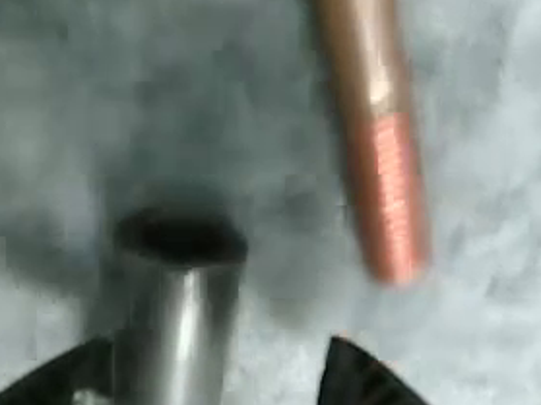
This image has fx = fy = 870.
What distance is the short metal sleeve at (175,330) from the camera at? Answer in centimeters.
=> 11.3 centimeters
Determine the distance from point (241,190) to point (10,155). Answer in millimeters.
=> 32 millimeters
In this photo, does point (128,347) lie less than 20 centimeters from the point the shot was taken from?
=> yes
